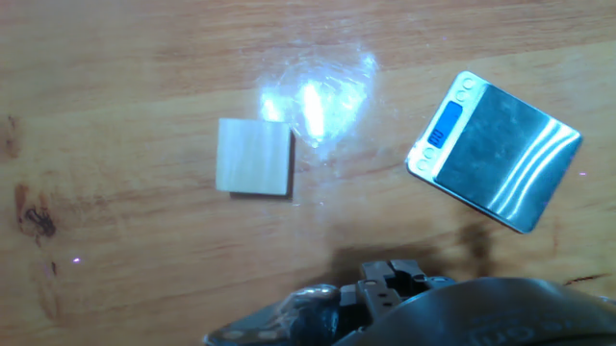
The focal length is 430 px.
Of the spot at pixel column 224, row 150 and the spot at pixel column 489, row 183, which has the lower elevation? The spot at pixel column 489, row 183 is lower.
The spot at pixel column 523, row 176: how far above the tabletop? It's 1.6 centimeters up.
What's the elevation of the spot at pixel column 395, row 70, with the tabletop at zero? Its height is 0.0 centimeters.
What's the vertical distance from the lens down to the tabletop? The camera is at 41.5 centimeters.
